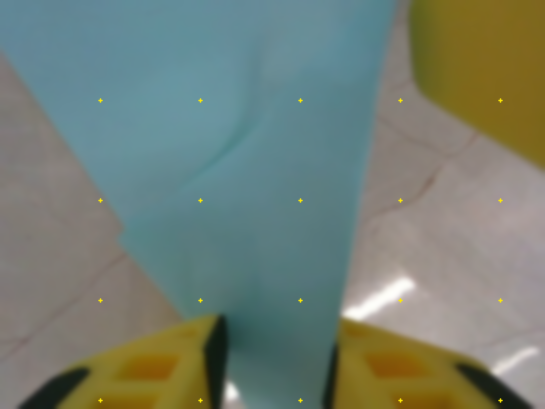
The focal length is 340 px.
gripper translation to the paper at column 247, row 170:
left 6 mm / up 39 mm / forward 22 mm
